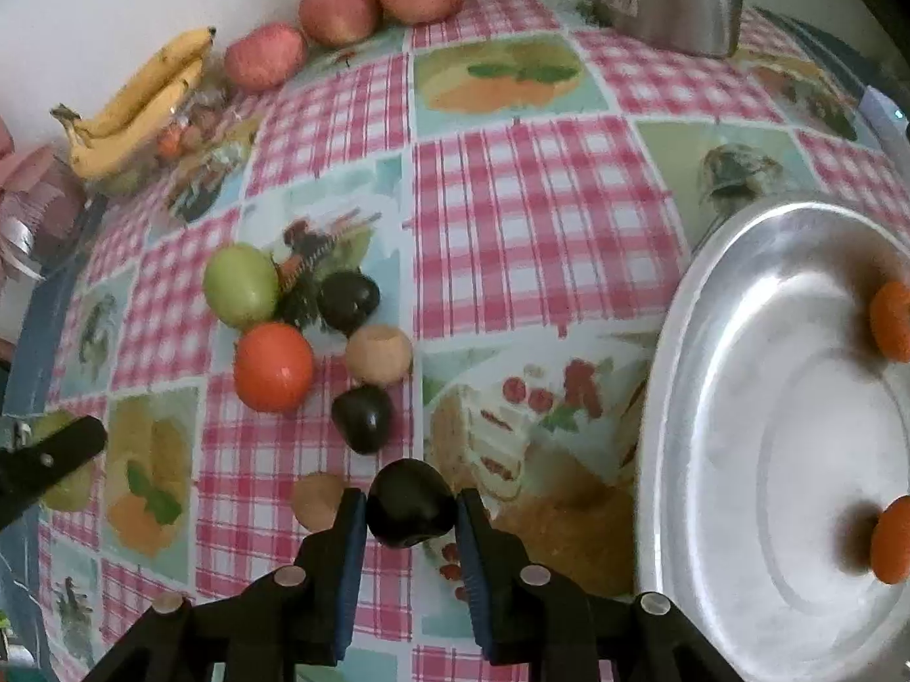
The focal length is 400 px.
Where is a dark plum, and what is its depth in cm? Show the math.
Location: (410, 502)
Endpoints: (394, 462), (421, 542)
Span in pixels = sqrt((421 - 394)**2 + (542 - 462)**2) = 84 px
True span ~ 2.6 cm
Distance = focal length * true span / span in pixels = 400 * 2.6 / 84 = 12.4 cm
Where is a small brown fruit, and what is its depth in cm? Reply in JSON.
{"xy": [317, 500], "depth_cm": 14.1}
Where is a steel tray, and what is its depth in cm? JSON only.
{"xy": [670, 419], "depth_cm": 9.9}
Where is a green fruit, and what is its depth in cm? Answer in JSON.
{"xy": [242, 287], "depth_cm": 17.0}
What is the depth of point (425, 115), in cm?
19.6
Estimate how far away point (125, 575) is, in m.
0.201
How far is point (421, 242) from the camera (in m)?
0.176
